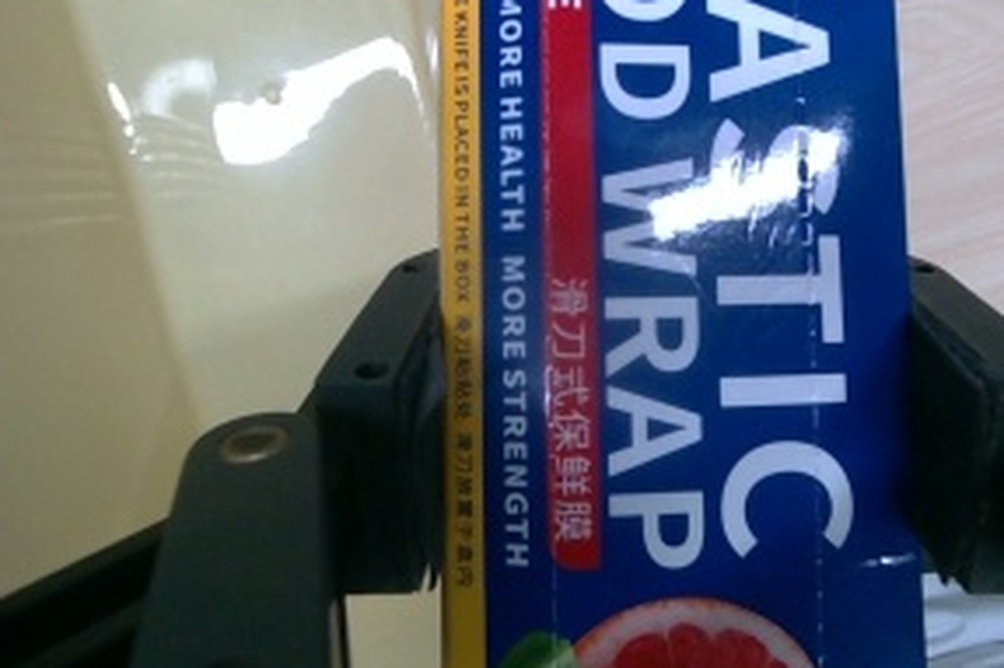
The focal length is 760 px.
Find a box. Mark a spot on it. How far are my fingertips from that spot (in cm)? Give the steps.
Where the fingertips would meet: pixel (649, 306), depth ~ 11.4 cm
Box: pixel (673, 285), depth ~ 8.5 cm
Forward = object depth - fingertip depth = 8.5 - 11.4 = -2.9 cm
Right of the fingertips ~ 0.0 cm
Down from the fingertips ~ -0.4 cm
Total distance = sqrt(forward**2 + right**2 + down**2) = sqrt((-2.9)**2 + 0.0**2 + (-0.4)**2) = 2.9 cm
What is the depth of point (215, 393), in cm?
34.0
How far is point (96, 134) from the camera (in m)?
0.32
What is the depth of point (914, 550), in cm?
8.5
